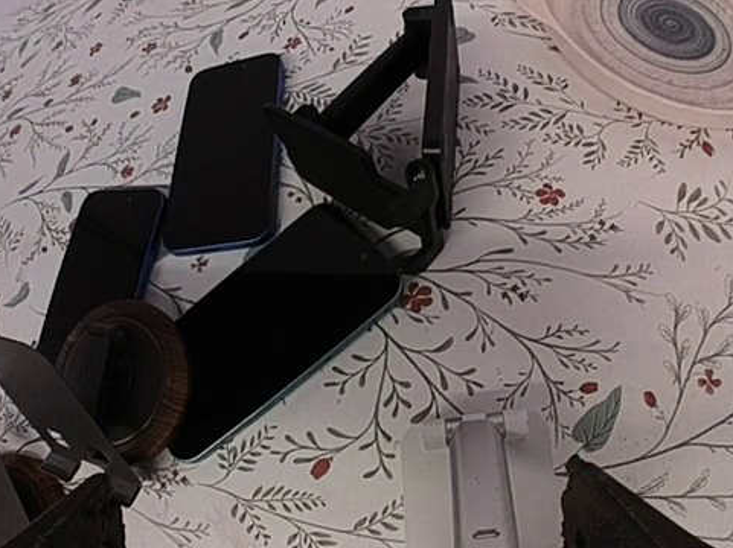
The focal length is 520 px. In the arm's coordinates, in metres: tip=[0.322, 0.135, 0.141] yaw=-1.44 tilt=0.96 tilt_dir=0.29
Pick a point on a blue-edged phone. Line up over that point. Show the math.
Blue-edged phone: at (112, 250)
Where the gripper would land: (412, 498)
Offset right in the picture ≈ -0.171 m
Offset up in the picture ≈ 0.142 m
Picture right, in the arm's axes = (cos(yaw), sin(yaw)) = (cos(-1.44), sin(-1.44)) = (0.130, -0.991)
Picture up, in the arm's axes = (-sin(yaw), cos(yaw)) = (0.991, 0.130)
Move = offset right × picture right + offset up × picture up = -0.171 × (0.130, -0.991) + 0.142 × (0.991, 0.130) = (0.118, 0.188) m
Goal = tip + move = (0.322, 0.135) + (0.118, 0.188) = (0.440, 0.323) m
Length of the move = √(0.118² + 0.188²) = 0.222 m
Lined up before moving (within 0.02 m)? 0.222 ≥ 0.02, so no
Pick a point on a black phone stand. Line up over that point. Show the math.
Black phone stand: at (331, 163)
Where the gripper would land: (412, 498)
Offset right in the picture ≈ -0.023 m
Offset up in the picture ≈ 0.150 m
Picture right, in the arm's axes = (cos(yaw), sin(yaw)) = (cos(-1.44), sin(-1.44)) = (0.130, -0.991)
Picture up, in the arm's axes = (-sin(yaw), cos(yaw)) = (0.991, 0.130)
Move = offset right × picture right + offset up × picture up = -0.023 × (0.130, -0.991) + 0.150 × (0.991, 0.130) = (0.146, 0.042) m
Goal = tip + move = (0.322, 0.135) + (0.146, 0.042) = (0.468, 0.177) m
Length of the move = √(0.146² + 0.042²) = 0.152 m
Lined up before moving (within 0.02 m)? 0.152 ≥ 0.02, so no
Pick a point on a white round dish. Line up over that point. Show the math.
White round dish: at (677, 34)
Where the gripper would land: (412, 498)
Offset right in the picture ≈ 0.205 m
Offset up in the picture ≈ 0.247 m
Picture right, in the arm's axes = (cos(yaw), sin(yaw)) = (cos(-1.44), sin(-1.44)) = (0.130, -0.991)
Picture up, in the arm's axes = (-sin(yaw), cos(yaw)) = (0.991, 0.130)
Move = offset right × picture right + offset up × picture up = 0.205 × (0.130, -0.991) + 0.247 × (0.991, 0.130) = (0.271, -0.171) m
Goal = tip + move = (0.322, 0.135) + (0.271, -0.171) = (0.593, -0.036) m
Length of the move = √(0.271² + (-0.171)²) = 0.320 m
Lined up before moving (within 0.02 m)? 0.320 ≥ 0.02, so no
